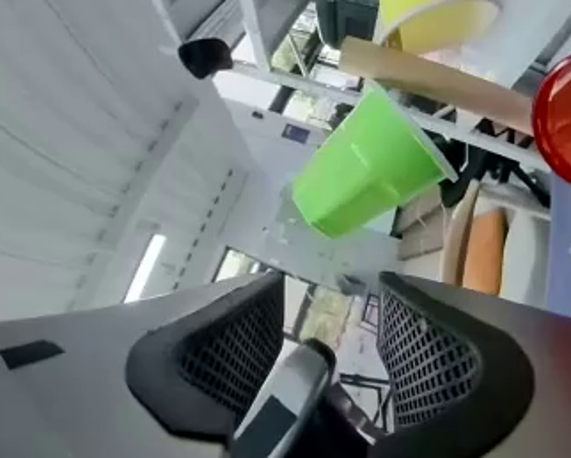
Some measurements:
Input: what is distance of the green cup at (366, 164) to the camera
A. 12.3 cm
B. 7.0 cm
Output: A
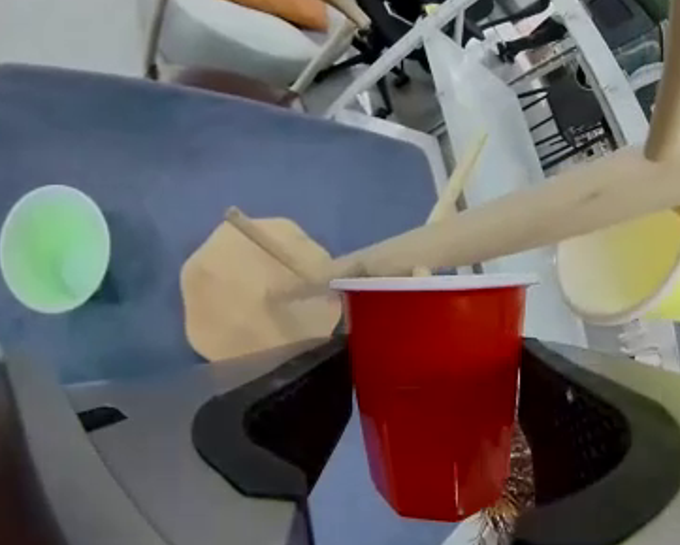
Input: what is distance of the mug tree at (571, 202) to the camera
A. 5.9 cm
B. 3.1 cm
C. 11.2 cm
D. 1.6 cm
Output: A
